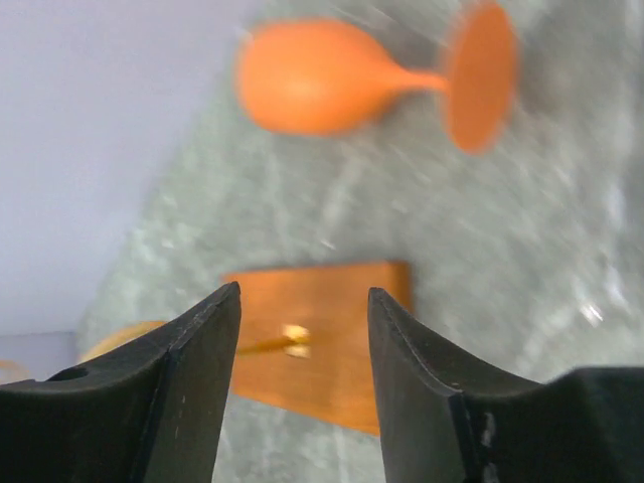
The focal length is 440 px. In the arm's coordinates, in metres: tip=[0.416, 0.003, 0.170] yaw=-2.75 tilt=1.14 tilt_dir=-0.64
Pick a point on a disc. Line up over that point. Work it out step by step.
Disc: pixel (484, 52)
Spot straight below the gripper: (511, 275)
Error right in the picture ~ 0.007 m (as if seen from straight overhead; perspective puts the point's pixel left of the landing spot)
Error up in the picture ~ 0.116 m
Picture right, in the arm's axes = (cos(yaw), sin(yaw)) = (cos(-2.75), sin(-2.75)) = (-0.924, -0.382)
Picture up, in the arm's axes = (-sin(yaw), cos(yaw)) = (0.382, -0.924)
Move = error right * picture right + error up * picture up = 0.007 * (-0.924, -0.382) + 0.116 * (0.382, -0.924) = (0.038, -0.110) m
New position = tip + move = (0.416, 0.003) + (0.038, -0.110) = (0.454, -0.107) m
Length of the move = sqrt(0.038**2 + (-0.110)**2) = 0.116 m
Lined up before the move (within 0.02 m)? 0.116 >= 0.02, so no
